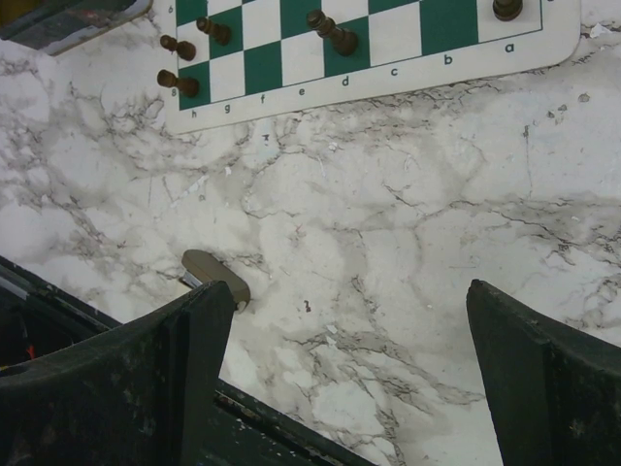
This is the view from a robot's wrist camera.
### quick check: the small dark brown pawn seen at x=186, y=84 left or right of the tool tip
Pretty sure it's left.

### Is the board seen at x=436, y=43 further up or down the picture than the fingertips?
In the picture, the board seen at x=436, y=43 appears further up.

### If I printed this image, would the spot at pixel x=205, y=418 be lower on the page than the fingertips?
Yes.

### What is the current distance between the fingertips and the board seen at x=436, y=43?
About 7.8 in.

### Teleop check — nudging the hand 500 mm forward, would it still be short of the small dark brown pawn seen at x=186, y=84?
No.

